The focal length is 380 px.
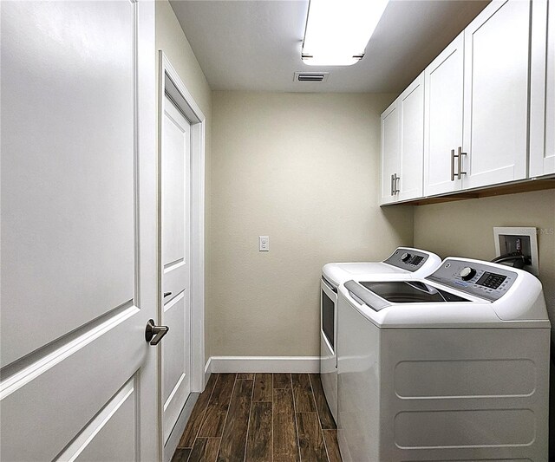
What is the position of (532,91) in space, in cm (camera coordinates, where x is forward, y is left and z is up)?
(121, -81, 45)

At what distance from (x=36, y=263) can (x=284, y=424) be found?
2.16 m

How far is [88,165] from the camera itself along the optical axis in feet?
2.29

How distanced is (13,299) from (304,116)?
2.82 m

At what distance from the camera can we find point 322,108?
3.07 m

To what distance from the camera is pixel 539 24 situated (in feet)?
3.84

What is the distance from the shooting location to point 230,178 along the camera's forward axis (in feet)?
10.1

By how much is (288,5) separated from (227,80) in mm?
1075

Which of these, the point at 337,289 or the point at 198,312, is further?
the point at 198,312

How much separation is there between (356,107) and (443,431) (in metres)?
2.44

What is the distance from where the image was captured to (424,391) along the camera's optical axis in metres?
1.33

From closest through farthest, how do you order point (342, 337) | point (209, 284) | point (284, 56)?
1. point (342, 337)
2. point (284, 56)
3. point (209, 284)

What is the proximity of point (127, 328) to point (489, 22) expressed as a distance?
164 centimetres

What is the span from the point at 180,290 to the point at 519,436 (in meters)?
1.87

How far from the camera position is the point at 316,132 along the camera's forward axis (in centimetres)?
307

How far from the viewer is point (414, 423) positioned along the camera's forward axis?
4.34 ft

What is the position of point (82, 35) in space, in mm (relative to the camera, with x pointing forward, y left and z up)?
(674, 346, 347)

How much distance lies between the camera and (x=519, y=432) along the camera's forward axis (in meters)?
1.32

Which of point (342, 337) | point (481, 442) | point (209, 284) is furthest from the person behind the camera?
point (209, 284)

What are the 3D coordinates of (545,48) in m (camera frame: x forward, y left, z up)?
(1.16, -0.82, 0.56)

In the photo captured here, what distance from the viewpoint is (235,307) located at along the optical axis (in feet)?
10.2

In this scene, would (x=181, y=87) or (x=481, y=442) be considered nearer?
(x=481, y=442)

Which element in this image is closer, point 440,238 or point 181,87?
point 181,87
